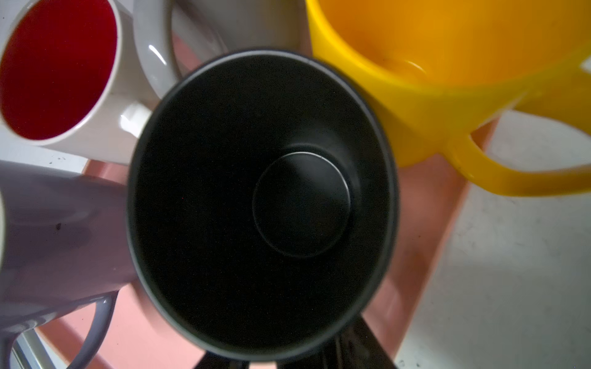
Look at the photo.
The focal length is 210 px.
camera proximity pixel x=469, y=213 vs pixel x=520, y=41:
Pixel x=520, y=41.
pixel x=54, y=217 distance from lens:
0.105 meters.
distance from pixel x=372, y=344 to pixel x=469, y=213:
0.113 meters.
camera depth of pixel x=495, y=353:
0.120 meters.
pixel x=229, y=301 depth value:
0.072 meters.
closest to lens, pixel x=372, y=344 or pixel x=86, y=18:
Pixel x=372, y=344.
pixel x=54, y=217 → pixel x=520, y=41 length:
0.206 meters.
